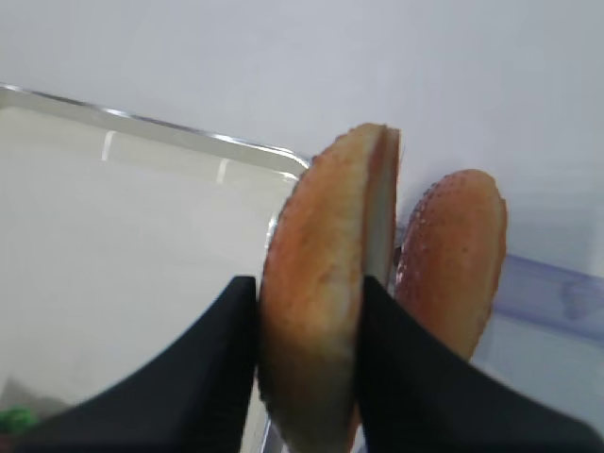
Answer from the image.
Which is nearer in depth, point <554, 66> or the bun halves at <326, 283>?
bun halves at <326, 283>
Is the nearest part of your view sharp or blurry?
Blurry at the bottom edge.
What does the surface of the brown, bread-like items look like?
It is golden brown with small pale specks scattered over it.
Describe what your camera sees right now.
Two brown, bread-like pieces stand close together near the centre and right of the view, beside a shallow white container on the left. The surface behind them is pale, and something green and red shows at the lower left corner. Dark, blurry shapes that are probably your gripper's fingers stick up from the bottom edge.
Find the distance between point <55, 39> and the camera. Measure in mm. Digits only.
301
